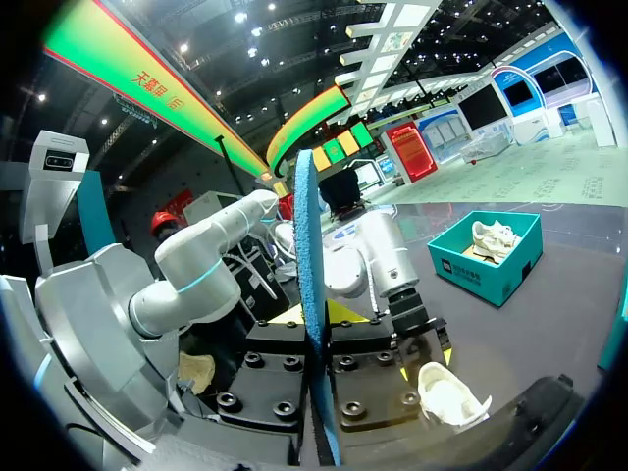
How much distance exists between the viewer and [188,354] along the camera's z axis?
1635 millimetres

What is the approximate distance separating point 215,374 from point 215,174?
284.56 inches

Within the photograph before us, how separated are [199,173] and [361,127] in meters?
6.59

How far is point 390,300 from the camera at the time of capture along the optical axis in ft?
1.27

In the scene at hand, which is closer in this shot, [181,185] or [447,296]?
[447,296]

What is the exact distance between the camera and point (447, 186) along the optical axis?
15.013 feet

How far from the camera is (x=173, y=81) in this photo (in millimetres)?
3316

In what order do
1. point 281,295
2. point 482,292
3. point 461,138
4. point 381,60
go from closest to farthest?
point 482,292 → point 281,295 → point 381,60 → point 461,138

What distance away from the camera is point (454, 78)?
6079 millimetres

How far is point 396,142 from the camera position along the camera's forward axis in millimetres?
7063

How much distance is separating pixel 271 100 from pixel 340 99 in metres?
2.49

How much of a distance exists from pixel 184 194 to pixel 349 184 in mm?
6092

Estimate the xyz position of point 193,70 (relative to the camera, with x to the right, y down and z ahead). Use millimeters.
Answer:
(-3269, -4084, 3557)

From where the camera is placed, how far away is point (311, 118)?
699.4 cm

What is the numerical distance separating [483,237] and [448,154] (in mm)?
8073

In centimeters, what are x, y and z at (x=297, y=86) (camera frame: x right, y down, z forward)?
(-72.8, -489.0, 613.5)

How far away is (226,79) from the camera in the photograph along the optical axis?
448.0 cm

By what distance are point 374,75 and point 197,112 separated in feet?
21.11

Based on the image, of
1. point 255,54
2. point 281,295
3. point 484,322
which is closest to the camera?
point 484,322

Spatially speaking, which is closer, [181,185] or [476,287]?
[476,287]

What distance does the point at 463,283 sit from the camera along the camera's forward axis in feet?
1.80

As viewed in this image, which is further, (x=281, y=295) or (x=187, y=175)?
(x=187, y=175)

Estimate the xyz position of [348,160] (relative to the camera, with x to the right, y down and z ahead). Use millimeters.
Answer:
(1232, -2664, 8138)
